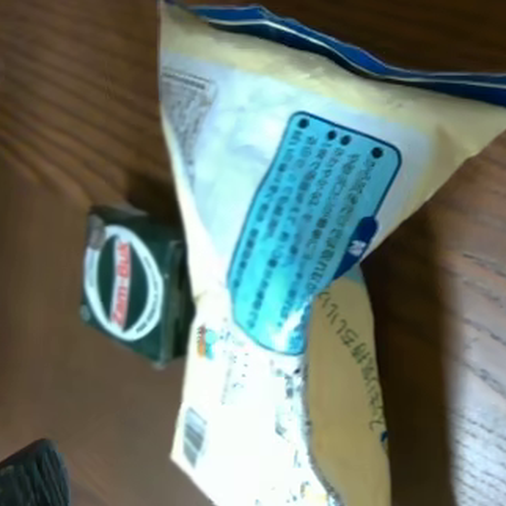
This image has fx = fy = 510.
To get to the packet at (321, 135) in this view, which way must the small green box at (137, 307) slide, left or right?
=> right
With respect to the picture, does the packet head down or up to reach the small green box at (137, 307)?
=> down
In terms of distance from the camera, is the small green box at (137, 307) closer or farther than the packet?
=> farther
